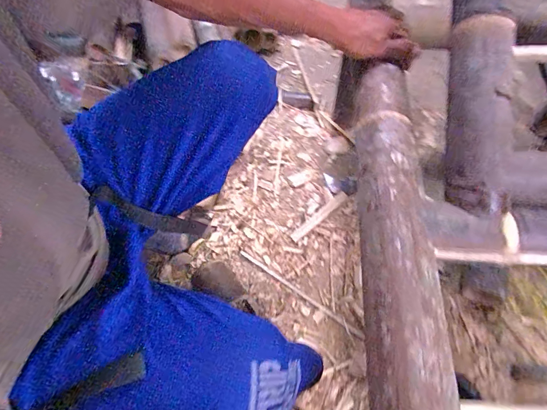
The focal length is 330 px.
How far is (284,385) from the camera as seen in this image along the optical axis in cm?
30.5

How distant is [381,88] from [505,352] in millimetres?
536

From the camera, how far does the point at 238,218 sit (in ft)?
2.544

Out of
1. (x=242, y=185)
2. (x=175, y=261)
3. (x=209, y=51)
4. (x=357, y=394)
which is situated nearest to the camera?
(x=209, y=51)

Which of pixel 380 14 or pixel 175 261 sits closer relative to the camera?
pixel 380 14

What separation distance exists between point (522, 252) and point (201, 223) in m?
0.610

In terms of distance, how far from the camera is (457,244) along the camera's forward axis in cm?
34.4

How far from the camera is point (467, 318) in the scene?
2.060ft

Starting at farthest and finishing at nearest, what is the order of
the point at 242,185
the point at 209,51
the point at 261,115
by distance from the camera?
the point at 242,185 > the point at 261,115 > the point at 209,51

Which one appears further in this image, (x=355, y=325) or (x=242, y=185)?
(x=242, y=185)

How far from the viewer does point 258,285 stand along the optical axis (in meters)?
0.693

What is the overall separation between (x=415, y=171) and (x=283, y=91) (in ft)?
2.144

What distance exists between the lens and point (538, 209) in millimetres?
350

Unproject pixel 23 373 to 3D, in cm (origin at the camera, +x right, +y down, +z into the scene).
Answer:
(-27.9, 18.9, 36.4)

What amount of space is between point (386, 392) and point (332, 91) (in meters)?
0.800

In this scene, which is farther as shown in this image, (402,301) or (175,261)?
(175,261)

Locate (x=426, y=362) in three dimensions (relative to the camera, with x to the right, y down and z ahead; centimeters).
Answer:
(13.1, 13.5, 27.9)

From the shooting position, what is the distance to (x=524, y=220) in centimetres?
34.9

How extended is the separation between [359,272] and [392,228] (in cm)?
37.3

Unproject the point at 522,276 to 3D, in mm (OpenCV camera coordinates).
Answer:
(514, 148, 673)

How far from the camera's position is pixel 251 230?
0.752m

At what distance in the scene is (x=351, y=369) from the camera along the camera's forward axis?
1.966 feet
